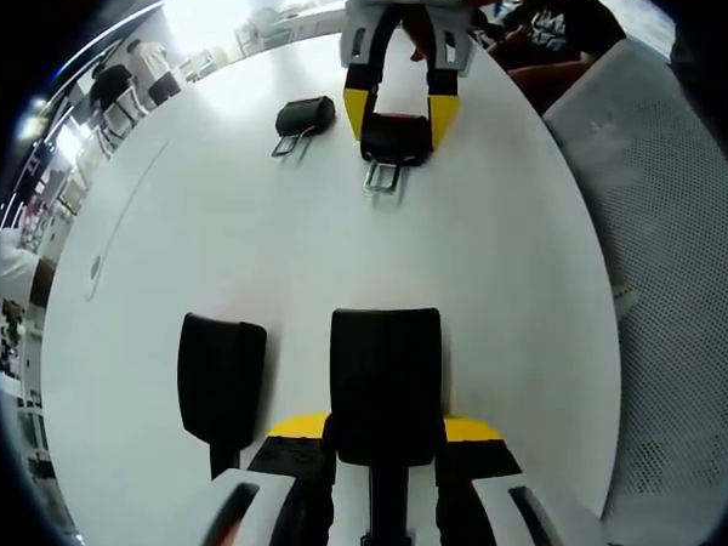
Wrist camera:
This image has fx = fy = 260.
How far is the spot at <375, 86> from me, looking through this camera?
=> about 6.5 inches
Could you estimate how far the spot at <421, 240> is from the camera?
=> about 6.1 inches
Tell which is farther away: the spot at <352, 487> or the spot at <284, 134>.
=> the spot at <284, 134>
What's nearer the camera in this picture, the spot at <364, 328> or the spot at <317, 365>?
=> the spot at <364, 328>
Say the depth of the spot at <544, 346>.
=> about 4.7 inches
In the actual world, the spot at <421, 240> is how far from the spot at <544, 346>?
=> about 3.9 inches
